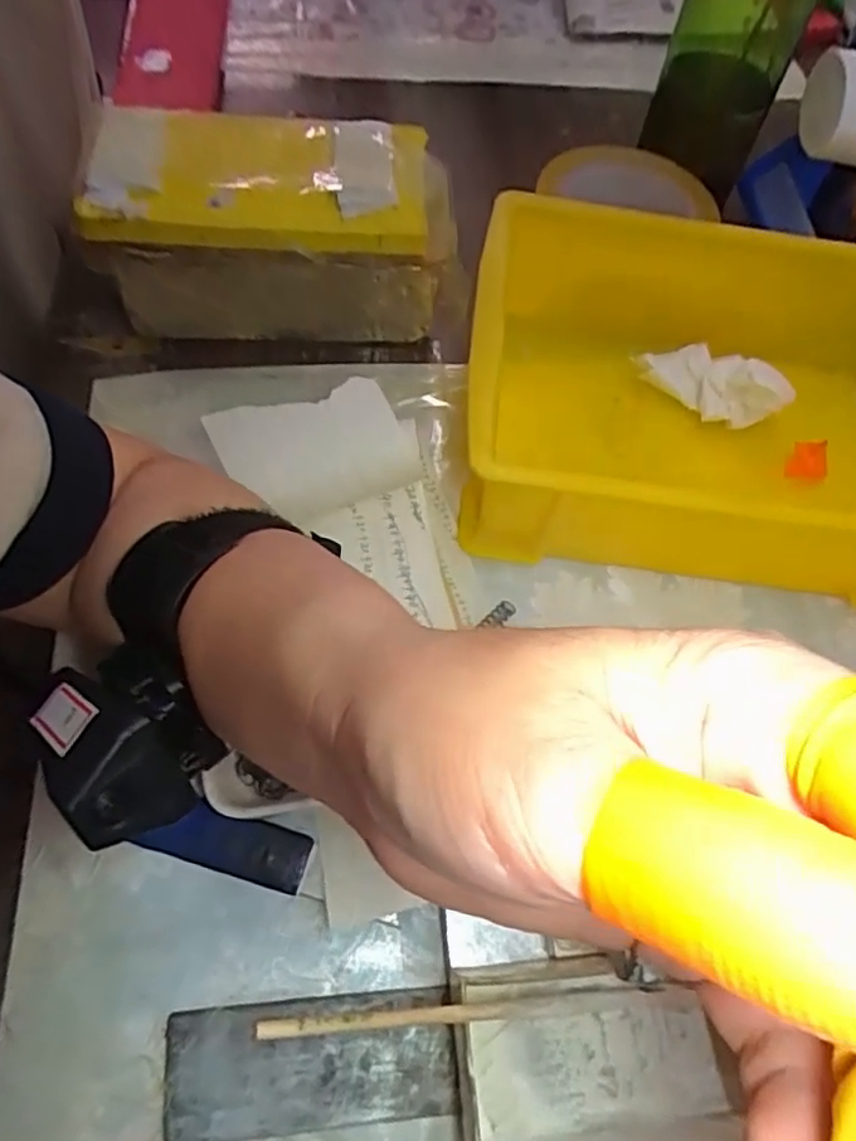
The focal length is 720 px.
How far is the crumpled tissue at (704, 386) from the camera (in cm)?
39.6
